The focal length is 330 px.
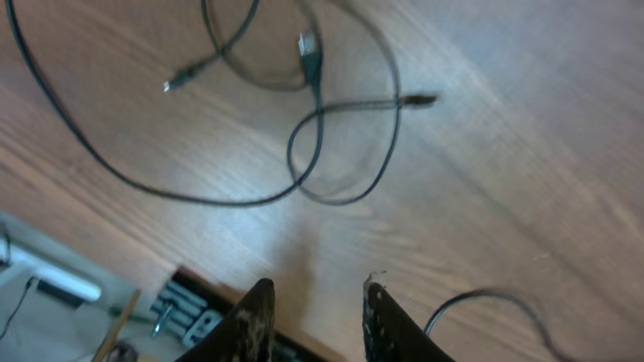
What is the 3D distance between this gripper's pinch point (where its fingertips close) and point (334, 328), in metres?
0.35

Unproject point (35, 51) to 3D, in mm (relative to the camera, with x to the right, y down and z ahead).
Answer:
(-261, -118, 294)

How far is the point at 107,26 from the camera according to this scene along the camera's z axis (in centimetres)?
28.3

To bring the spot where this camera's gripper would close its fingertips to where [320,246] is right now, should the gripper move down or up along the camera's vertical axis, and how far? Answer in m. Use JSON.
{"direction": "down", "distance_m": 0.038}

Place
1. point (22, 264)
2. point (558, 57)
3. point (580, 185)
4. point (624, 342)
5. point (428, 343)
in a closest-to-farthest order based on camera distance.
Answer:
point (428, 343), point (558, 57), point (580, 185), point (624, 342), point (22, 264)

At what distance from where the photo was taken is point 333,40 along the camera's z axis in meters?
0.28

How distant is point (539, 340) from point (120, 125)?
534 millimetres

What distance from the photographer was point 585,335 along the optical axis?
1.279ft

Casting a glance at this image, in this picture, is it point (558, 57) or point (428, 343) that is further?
point (558, 57)

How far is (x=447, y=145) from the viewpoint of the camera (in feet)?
1.01

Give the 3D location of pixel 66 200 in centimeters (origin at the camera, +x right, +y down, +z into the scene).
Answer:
(-28.0, 2.1, 35.3)

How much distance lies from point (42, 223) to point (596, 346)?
0.67 metres

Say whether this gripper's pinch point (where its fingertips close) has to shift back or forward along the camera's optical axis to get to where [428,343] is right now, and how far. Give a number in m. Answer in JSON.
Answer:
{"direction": "back", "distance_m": 0.035}

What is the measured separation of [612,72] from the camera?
0.28 m

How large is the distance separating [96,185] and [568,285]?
1.733ft

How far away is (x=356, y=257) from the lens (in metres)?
0.36

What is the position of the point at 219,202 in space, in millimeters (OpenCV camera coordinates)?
(-109, 22, 345)

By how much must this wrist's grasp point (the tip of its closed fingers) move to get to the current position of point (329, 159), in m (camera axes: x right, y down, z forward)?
(0.007, -0.055, 0.225)

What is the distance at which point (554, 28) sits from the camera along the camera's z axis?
0.870 feet

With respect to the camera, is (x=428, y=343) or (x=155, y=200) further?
(x=155, y=200)

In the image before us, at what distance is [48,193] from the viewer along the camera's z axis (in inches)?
13.83

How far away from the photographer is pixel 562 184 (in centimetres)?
31.7

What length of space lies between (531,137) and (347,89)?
176mm

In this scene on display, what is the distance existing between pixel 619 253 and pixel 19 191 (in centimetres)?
64.8

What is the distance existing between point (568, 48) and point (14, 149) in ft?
1.74

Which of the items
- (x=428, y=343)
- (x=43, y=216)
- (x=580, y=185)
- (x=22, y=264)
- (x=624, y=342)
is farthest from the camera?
(x=22, y=264)

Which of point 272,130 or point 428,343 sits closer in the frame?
point 428,343
